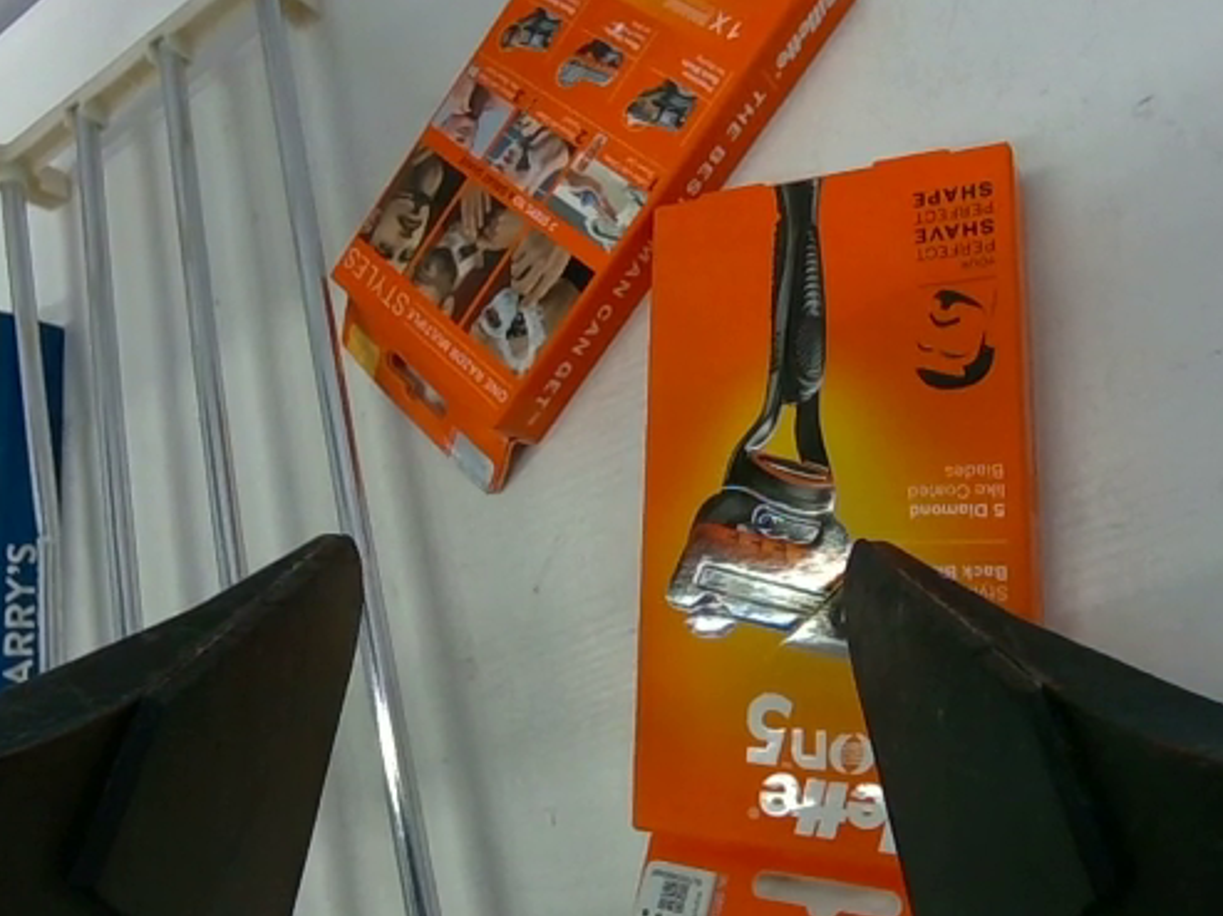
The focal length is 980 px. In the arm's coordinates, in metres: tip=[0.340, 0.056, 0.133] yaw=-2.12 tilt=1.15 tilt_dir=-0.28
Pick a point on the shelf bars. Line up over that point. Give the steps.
Shelf bars: at (318, 326)
Spot straight below the gripper: (816, 578)
Error right in the image: about -0.172 m
Error up in the image: about 0.090 m
Image right, in the arm's axes = (cos(yaw), sin(yaw)) = (cos(-2.12), sin(-2.12)) = (-0.522, -0.853)
Image up, in the arm's axes = (-sin(yaw), cos(yaw)) = (0.853, -0.522)
Move = error right * image right + error up * image up = -0.172 * (-0.522, -0.853) + 0.090 * (0.853, -0.522) = (0.167, 0.100) m
Goal = tip + move = (0.340, 0.056) + (0.167, 0.100) = (0.507, 0.156) m
Length of the move = sqrt(0.167^2 + 0.100^2) = 0.195 m
Lined up to begin with (within 0.02 m)? 0.195 >= 0.02, so no
